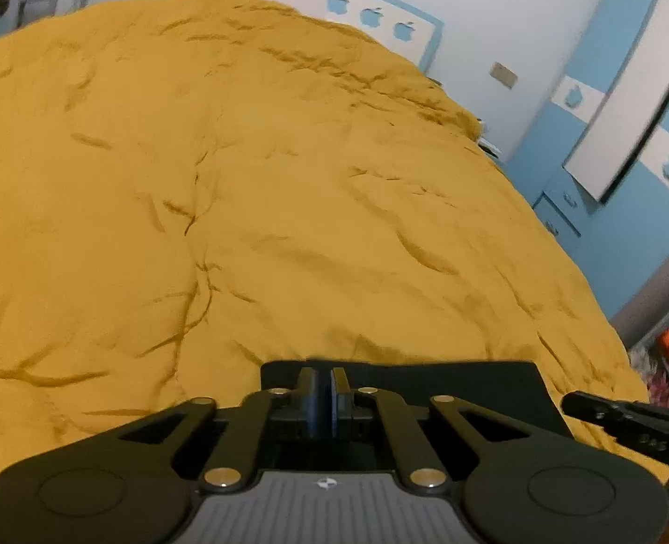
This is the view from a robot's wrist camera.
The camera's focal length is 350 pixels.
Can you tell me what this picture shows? A black gripper is in front of a bed with a mustard-yellow cover, with a flat black item lying on it and blue and white furniture in the background.
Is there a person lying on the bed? No, nobody is there
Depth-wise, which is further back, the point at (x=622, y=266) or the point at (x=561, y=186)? the point at (x=561, y=186)
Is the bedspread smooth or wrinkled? Wrinkled
